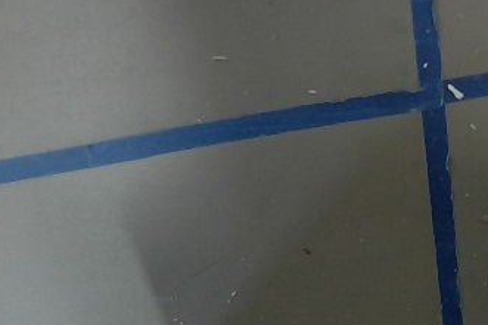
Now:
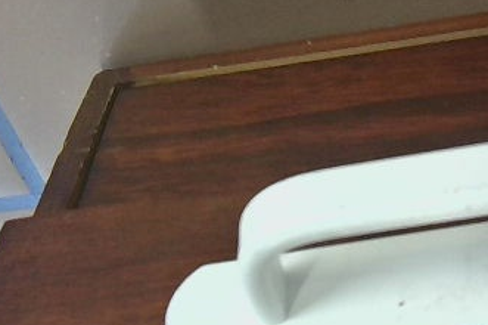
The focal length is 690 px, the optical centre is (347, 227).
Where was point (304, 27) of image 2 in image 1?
out of view
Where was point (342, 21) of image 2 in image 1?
out of view
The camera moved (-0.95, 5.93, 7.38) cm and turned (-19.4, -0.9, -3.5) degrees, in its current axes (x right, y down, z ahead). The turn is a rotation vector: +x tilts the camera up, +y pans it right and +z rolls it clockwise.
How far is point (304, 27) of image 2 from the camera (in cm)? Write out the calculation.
Match in image 1: out of view, so can't triangulate
Estimated depth: about 28.9 cm
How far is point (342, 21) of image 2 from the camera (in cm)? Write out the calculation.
Match in image 1: out of view, so can't triangulate
Estimated depth: about 28.8 cm
